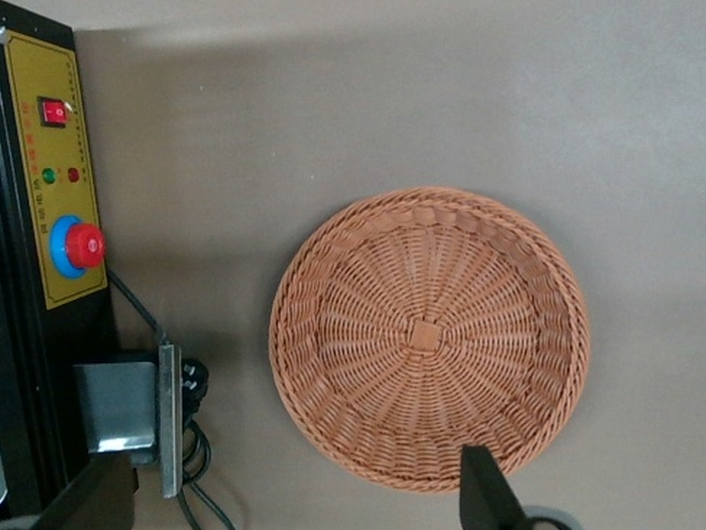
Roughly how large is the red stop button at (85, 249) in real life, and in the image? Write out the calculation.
True size ≈ 4.0 cm
Edge pixels: (85, 223), (85, 267)
Size in the image = 267 − 223 = 44 px
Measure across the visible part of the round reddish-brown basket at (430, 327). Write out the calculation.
True size ≈ 29.2 cm
Edge pixels: (277, 386), (579, 290)
Size in the image = √((579 − 277)² + (386 − 290)²) = 317 px
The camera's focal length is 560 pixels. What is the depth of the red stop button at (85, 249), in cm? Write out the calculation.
Distance = focal length × true size ÷ size in the image = 560 × 4.0 ÷ 44 = 50.9 cm
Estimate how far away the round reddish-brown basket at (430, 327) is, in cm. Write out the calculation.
Distance = focal length × true size ÷ size in the image = 560 × 29.2 ÷ 317 = 51.6 cm
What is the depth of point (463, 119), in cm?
52.9
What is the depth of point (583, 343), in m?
0.502
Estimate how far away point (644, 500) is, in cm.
58.4
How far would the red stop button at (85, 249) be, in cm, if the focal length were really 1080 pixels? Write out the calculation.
Distance = focal length × true size ÷ size in the image = 1080 × 4.0 ÷ 44 = 98.2 cm
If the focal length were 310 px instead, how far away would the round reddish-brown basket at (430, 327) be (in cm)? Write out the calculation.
Distance = focal length × true size ÷ size in the image = 310 × 29.2 ÷ 317 = 28.6 cm
